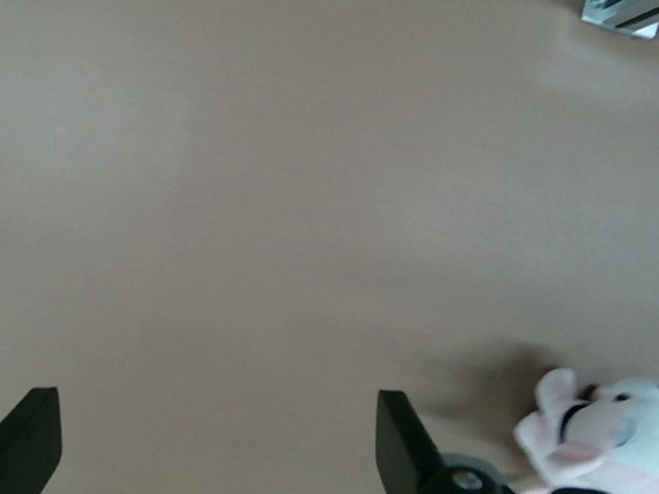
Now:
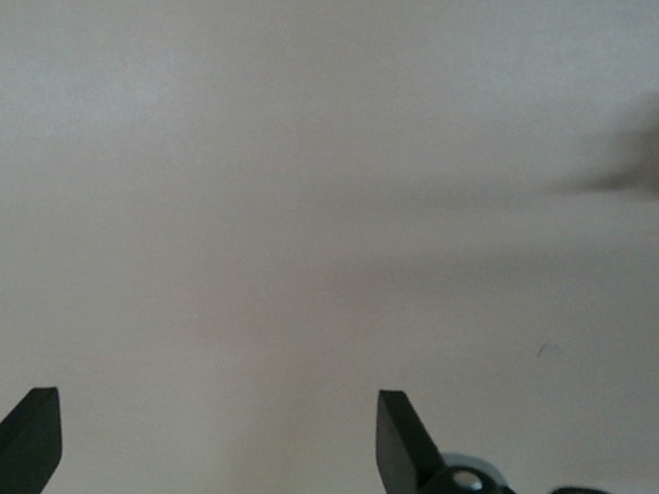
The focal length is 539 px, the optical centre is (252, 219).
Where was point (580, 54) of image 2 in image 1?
[444, 278]
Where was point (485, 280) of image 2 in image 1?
[296, 468]
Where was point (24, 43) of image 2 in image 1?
out of view
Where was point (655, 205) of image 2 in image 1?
[478, 444]
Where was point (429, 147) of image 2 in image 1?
[277, 321]
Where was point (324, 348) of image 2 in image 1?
[116, 488]
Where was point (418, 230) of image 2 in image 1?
[244, 398]
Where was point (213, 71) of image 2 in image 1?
[88, 180]
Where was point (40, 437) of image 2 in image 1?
on the gripper
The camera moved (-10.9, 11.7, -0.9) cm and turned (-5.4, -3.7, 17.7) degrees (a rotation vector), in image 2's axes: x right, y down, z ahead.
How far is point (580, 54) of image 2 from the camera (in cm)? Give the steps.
Match in image 1: (444, 278)
Lens distortion: small
Corrected for the turn = (444, 278) rotated by (5.4, 3.7, -17.7) degrees = (485, 161)
Shift in y = 161 − 54 = 107 px
Pixels from centre = 161 − 219 = -58 px
Depth = (focal length × move down − pixels from centre × move ahead) / shift = (539 × 11.7 − (-58) × (-0.9)) / 107 = (6306.3 − 52.2) / 107 = 6254.1 / 107 = 58.4 cm
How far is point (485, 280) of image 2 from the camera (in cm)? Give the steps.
Match in image 1: (296, 468)
Lens distortion: small
Corrected for the turn = (296, 468) rotated by (5.4, 3.7, -17.7) degrees = (393, 383)
Shift in y = 383 − 280 = 103 px
Pixels from centre = 383 − 219 = 164 px
Depth = (focal length × move down − pixels from centre × move ahead) / shift = (539 × 11.7 − 164 × (-0.9)) / 103 = (6306.3 − (-147.6)) / 103 = 6453.9 / 103 = 62.7 cm
